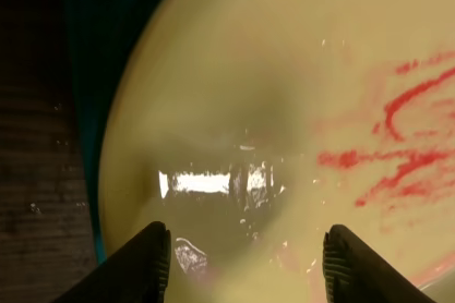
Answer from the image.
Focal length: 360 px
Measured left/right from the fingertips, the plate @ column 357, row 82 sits 1.4 inches right.
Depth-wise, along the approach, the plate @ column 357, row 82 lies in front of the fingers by 1.3 inches.
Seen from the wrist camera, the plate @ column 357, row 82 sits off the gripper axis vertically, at 1.3 inches up.
